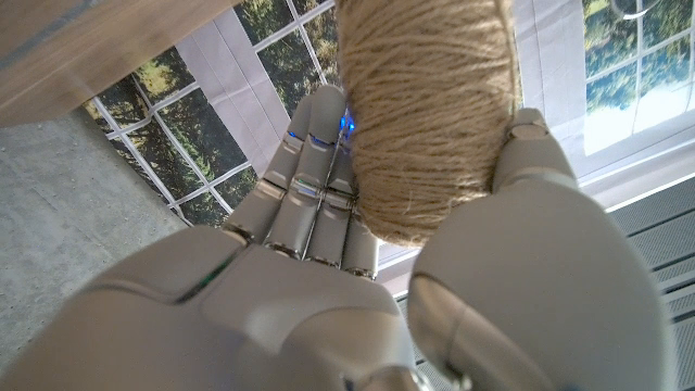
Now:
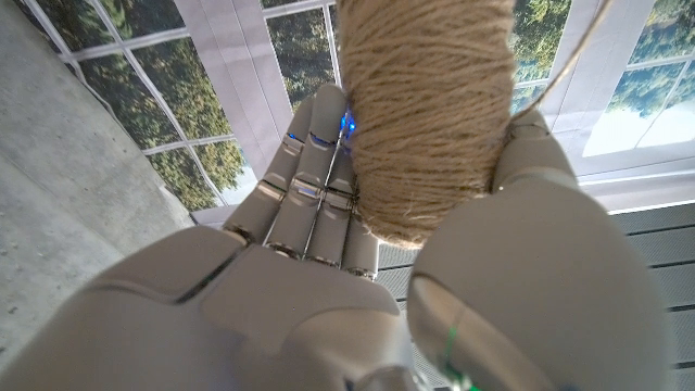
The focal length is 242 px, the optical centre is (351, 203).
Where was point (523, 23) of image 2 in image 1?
hidden
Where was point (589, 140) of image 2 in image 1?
[584, 141]
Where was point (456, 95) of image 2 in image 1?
moved
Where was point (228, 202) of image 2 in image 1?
hidden
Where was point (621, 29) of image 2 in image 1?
[567, 59]
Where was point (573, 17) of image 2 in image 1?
[524, 64]
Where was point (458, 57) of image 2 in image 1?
moved
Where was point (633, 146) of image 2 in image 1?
[630, 133]
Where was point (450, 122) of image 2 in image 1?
moved
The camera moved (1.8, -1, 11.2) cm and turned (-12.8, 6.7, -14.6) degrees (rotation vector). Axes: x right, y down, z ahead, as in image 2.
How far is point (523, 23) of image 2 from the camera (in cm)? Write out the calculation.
In image 1: hidden, so can't triangulate
Depth by eye ≈ 46.6 cm
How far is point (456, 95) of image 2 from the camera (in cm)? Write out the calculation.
In image 1: it moved, so can't triangulate
Depth by eye ≈ 7.9 cm
